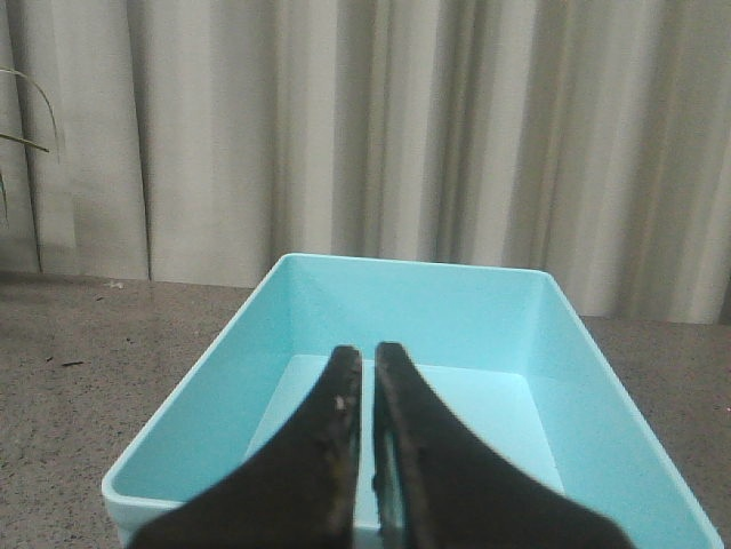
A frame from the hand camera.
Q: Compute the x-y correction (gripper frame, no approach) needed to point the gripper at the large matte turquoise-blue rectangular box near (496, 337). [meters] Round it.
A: Right 0.12 m; down 0.18 m.
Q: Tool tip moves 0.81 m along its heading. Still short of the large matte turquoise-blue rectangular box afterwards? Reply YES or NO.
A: NO.
